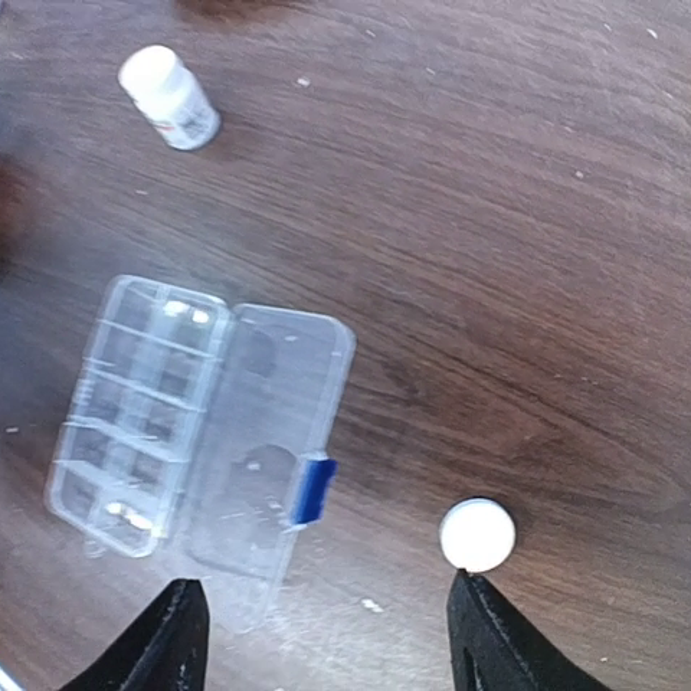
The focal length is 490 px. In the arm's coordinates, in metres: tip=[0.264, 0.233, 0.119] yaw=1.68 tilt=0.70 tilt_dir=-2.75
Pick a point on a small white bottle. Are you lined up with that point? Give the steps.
Small white bottle: at (157, 79)
Where the gripper would land if lowered vertically: (386, 534)
Offset right in the picture ≈ -0.092 m
Offset up in the picture ≈ 0.207 m
Picture right, in the arm's axes = (cos(yaw), sin(yaw)) = (cos(1.68), sin(1.68)) = (-0.109, 0.994)
Picture up, in the arm's axes = (-sin(yaw), cos(yaw)) = (-0.994, -0.109)
Move = offset right · picture right + offset up · picture up = -0.092 · (-0.109, 0.994) + 0.207 · (-0.994, -0.109) = (-0.196, -0.114) m
Target = tip + move = (0.264, 0.233) + (-0.196, -0.114) = (0.068, 0.119) m
Length of the move = √((-0.196)² + (-0.114)²) = 0.227 m
Lined up (within 0.02 m)? 0.227 ≥ 0.02, so no
